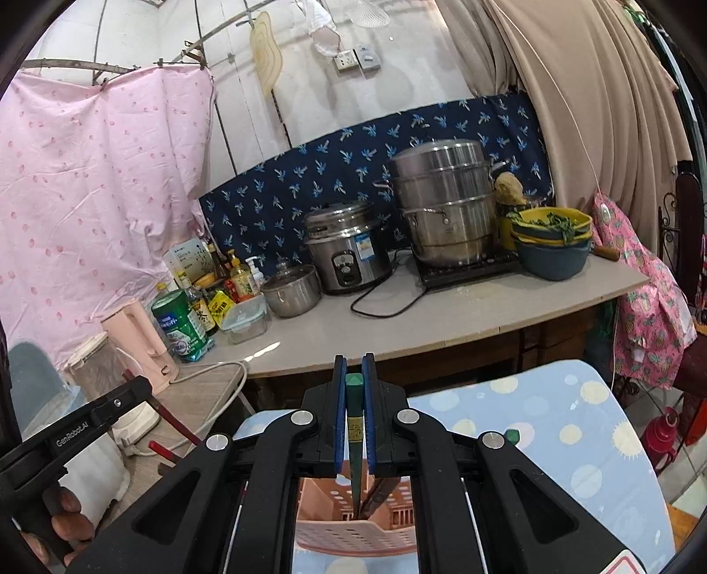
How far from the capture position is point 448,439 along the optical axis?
0.062 metres

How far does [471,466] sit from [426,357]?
586mm

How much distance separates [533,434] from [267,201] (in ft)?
3.636

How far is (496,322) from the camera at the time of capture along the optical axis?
1.652ft

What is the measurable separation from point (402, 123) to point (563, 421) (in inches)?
38.72

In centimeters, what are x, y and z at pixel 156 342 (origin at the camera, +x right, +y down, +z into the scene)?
(-47.6, 11.0, 52.4)

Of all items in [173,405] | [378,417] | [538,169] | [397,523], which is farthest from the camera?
[538,169]

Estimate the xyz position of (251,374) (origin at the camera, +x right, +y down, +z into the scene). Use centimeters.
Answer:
(-24.4, 18.1, 59.3)

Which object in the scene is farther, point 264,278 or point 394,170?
point 264,278

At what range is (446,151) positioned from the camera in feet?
1.786

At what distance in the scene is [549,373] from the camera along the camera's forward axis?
1.191ft

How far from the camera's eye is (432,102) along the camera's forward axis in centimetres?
87.9

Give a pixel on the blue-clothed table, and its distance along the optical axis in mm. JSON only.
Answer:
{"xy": [553, 420], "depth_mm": 285}

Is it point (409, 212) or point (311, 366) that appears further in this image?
point (409, 212)

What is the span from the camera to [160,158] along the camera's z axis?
73.5cm

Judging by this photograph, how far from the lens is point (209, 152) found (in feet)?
3.342

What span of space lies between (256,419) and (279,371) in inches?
4.87

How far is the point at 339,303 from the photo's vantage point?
80.4 cm
